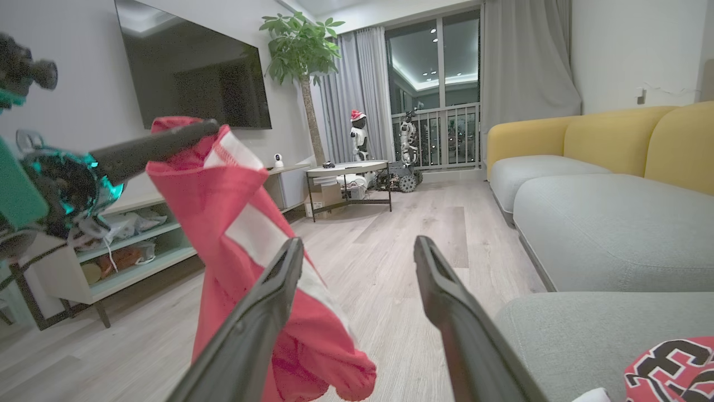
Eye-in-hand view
Judging by eye, the small table seen at (348, 170) is two hundred forty-three centimetres from the camera.
Relative to the camera, pixel (444, 142) is deeper than the plant seen at (301, 44) by ninety-six centimetres.
Pixel (117, 41) has a depth from the camera of one hundred fifty-seven centimetres.
As for pixel (263, 108) and pixel (538, 116), the farther away is pixel (538, 116).
